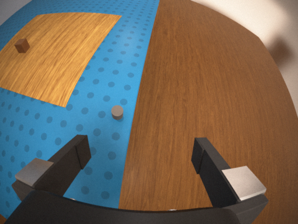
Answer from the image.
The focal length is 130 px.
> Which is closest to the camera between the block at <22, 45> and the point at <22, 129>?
The point at <22, 129> sits closer.
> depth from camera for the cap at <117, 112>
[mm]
That's 232 mm.
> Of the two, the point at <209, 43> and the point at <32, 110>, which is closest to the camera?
The point at <32, 110> is nearer the lens.
